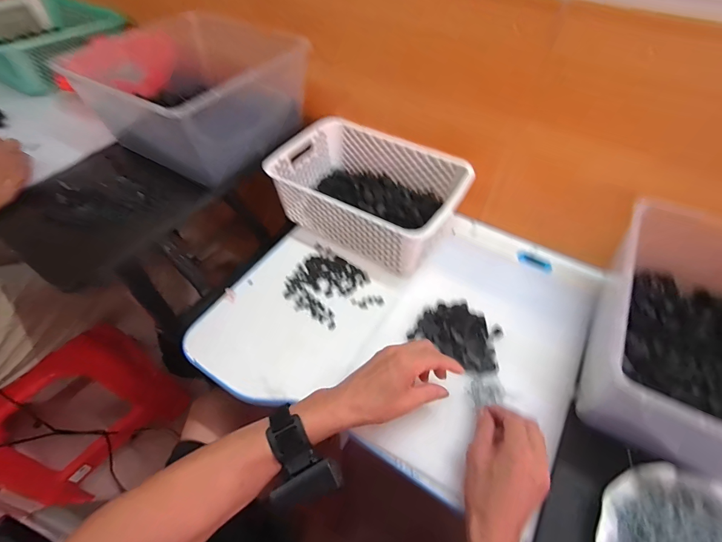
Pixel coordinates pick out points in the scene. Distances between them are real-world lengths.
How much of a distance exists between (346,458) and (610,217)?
85.2 centimetres

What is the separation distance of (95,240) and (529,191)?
0.679 metres

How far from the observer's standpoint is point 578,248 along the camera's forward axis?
1.844 ft

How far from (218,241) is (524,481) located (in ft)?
2.179

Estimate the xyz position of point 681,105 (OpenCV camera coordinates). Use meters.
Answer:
(0.394, -0.203, 0.440)

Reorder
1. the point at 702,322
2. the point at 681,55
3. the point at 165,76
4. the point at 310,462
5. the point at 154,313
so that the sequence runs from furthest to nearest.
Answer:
the point at 165,76 > the point at 154,313 > the point at 702,322 > the point at 681,55 > the point at 310,462

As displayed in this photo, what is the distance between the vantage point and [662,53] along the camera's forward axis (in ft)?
1.430

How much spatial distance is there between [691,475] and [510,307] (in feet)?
0.868

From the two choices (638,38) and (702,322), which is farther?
(702,322)

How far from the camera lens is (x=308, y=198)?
601 mm

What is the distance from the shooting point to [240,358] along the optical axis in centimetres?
51.0

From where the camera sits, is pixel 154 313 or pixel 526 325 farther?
pixel 154 313

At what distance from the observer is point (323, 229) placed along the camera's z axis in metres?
0.638

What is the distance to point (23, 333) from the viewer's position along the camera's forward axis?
0.659 m

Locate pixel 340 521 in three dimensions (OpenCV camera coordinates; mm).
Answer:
(-52, 642, 917)

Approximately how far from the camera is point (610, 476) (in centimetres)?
37.7

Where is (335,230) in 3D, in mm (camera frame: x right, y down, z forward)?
(-44, -70, 622)

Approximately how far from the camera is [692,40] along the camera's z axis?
41.5 centimetres

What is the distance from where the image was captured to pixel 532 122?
0.554m

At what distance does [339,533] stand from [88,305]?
0.800 metres

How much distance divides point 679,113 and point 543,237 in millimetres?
228

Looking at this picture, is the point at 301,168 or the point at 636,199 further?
the point at 301,168

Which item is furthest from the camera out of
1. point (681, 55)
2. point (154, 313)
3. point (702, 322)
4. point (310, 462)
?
point (154, 313)
